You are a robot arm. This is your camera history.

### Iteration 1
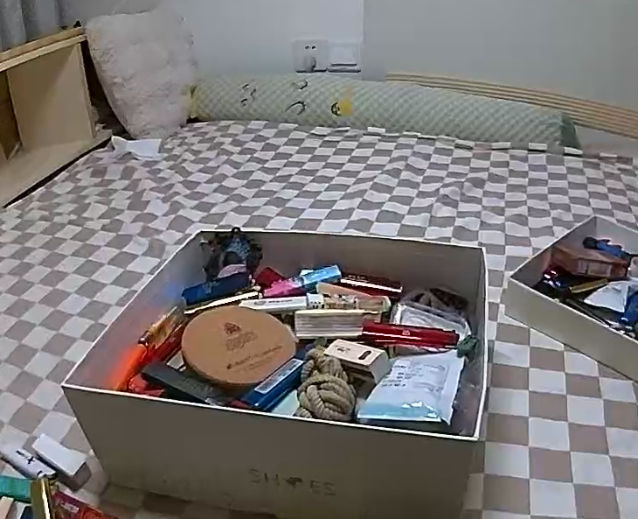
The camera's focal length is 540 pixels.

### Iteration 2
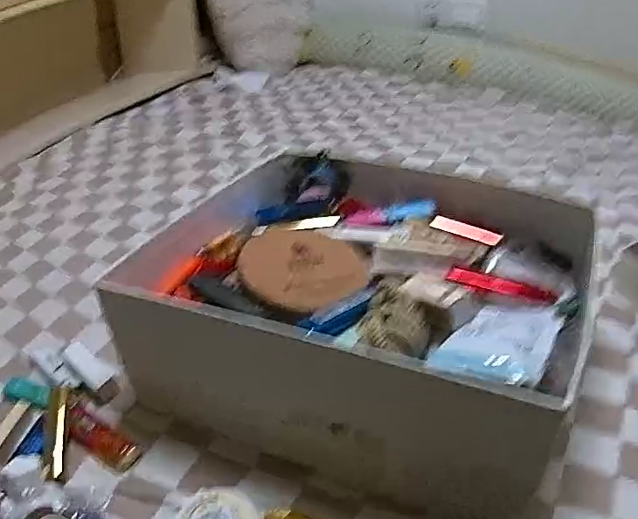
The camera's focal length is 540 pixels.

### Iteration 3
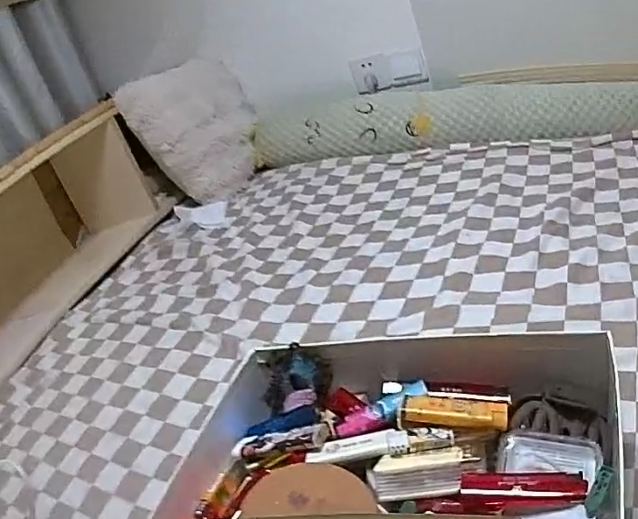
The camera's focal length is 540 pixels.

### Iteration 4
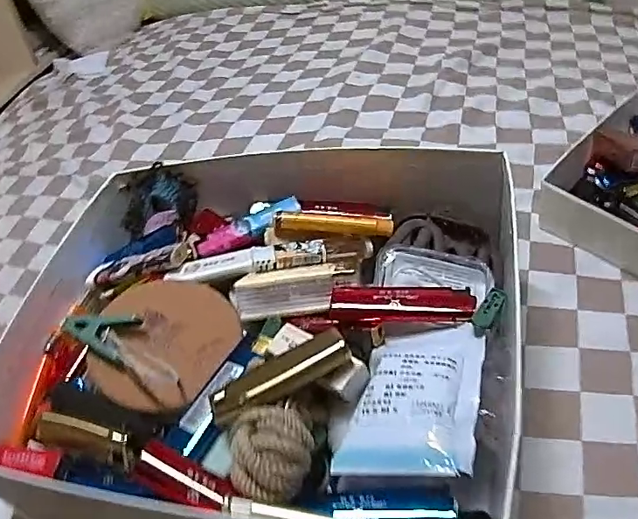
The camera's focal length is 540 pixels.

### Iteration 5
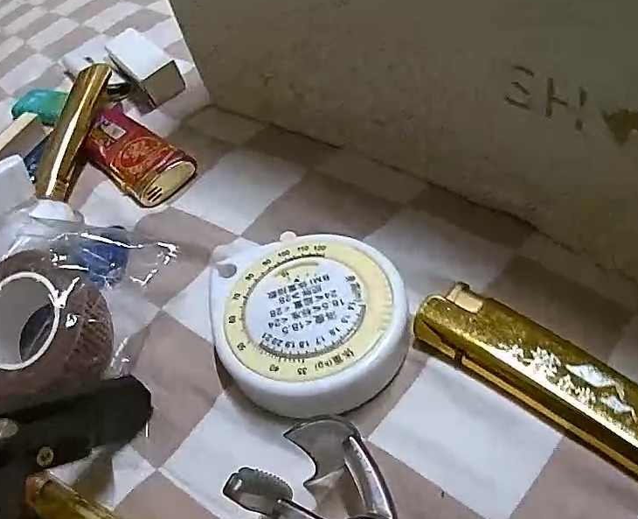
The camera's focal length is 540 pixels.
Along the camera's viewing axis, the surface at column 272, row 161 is twenty-one centimetres out.
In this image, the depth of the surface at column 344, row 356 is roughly thirteen centimetres.
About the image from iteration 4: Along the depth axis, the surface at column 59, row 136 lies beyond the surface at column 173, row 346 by forty-four centimetres.
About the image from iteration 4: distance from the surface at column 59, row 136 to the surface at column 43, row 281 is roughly fifty centimetres
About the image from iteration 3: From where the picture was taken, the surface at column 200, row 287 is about eighty-five centimetres away.
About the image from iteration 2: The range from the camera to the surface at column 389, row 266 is forty-two centimetres.
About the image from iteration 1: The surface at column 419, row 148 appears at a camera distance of one hundred twelve centimetres.
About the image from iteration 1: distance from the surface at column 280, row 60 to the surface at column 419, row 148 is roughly forty-nine centimetres
